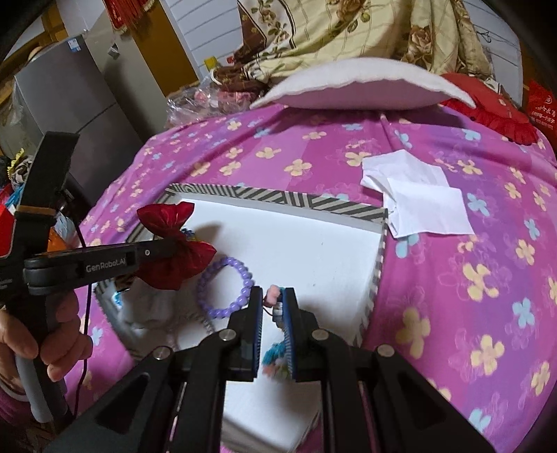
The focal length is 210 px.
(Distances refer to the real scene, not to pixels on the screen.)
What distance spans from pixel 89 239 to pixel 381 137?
72.6cm

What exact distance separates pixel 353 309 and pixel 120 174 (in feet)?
4.881

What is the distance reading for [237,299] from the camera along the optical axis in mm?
196

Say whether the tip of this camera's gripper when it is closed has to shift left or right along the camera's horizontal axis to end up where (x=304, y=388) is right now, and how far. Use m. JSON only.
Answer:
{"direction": "right", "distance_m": 0.026}

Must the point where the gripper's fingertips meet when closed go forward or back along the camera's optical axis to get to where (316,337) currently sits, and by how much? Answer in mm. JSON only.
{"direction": "back", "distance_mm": 54}

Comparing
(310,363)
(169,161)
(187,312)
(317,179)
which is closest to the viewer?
(310,363)

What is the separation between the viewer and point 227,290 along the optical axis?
0.211 metres

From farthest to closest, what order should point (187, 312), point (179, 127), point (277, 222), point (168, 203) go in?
point (179, 127)
point (168, 203)
point (277, 222)
point (187, 312)

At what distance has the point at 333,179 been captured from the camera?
26.8 cm

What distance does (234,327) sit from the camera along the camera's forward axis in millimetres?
89

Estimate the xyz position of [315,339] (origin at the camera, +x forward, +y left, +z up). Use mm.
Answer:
(75, -18, -39)

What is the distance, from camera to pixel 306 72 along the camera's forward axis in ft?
1.052

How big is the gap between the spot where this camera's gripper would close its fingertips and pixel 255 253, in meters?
0.103

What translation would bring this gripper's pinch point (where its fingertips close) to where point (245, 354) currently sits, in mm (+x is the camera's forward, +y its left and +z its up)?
(-57, 10, -7)

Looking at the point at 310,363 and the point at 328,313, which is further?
the point at 328,313

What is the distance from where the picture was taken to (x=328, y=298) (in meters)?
0.174

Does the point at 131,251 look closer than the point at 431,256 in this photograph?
Yes

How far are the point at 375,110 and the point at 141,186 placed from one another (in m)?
0.596

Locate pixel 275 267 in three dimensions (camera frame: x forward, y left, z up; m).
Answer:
(0.210, -0.006, -0.029)

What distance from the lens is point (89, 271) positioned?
8.7 centimetres

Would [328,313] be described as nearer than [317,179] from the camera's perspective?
Yes

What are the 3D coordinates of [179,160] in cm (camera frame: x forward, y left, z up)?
(49.8, 23.5, 20.4)

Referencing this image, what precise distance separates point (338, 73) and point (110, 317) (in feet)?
1.694

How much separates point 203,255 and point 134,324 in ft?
0.405

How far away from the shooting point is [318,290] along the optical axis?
0.596ft

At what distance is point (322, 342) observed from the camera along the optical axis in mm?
72

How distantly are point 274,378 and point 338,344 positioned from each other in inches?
4.22
